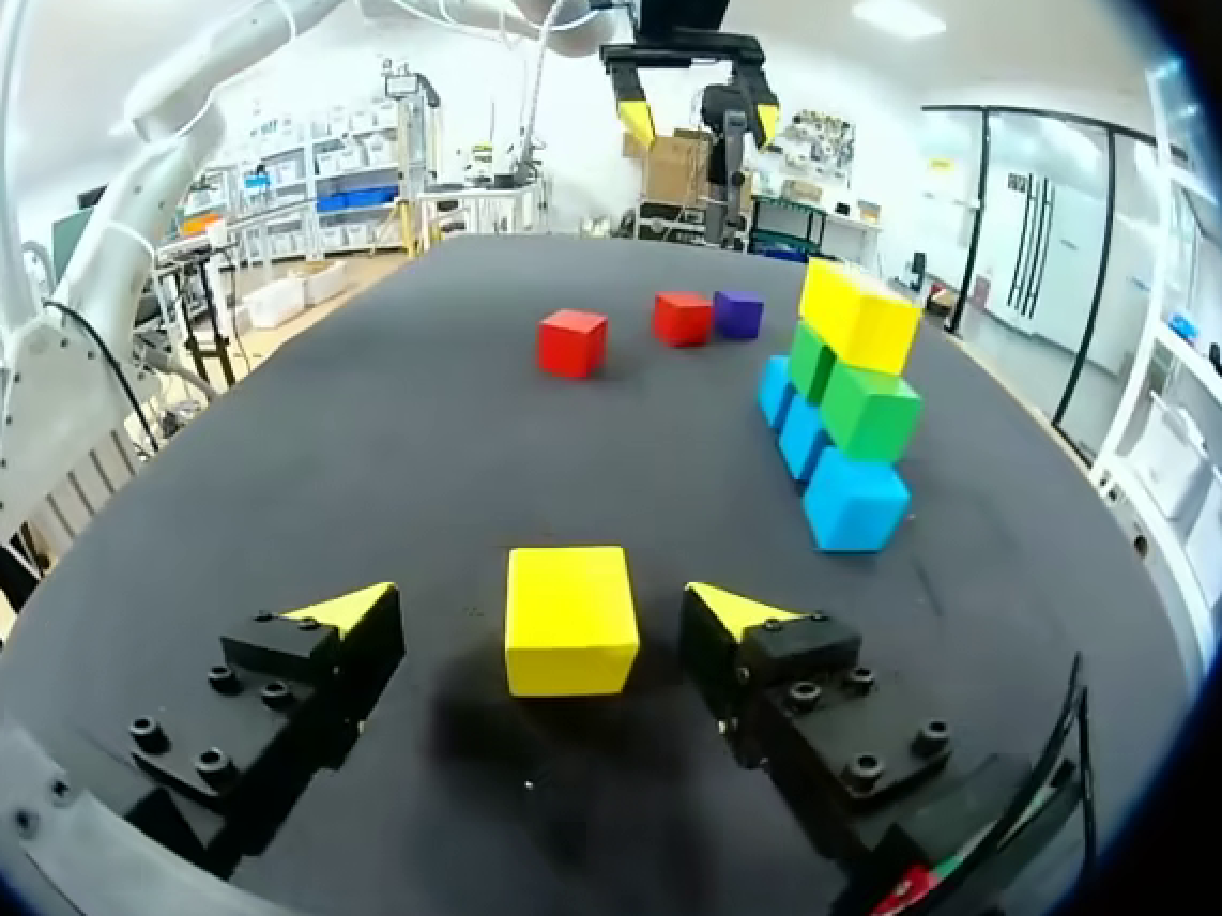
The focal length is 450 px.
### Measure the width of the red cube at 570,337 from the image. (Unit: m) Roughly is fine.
Approximately 0.04 metres.

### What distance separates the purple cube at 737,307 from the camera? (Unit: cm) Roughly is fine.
Somewhere near 31 centimetres.

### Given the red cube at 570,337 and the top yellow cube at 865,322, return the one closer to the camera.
The top yellow cube is closer.

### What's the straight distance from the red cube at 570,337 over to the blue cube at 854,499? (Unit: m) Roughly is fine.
~0.17 metres

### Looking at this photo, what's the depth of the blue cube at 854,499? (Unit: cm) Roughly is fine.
Depth: 13 centimetres.

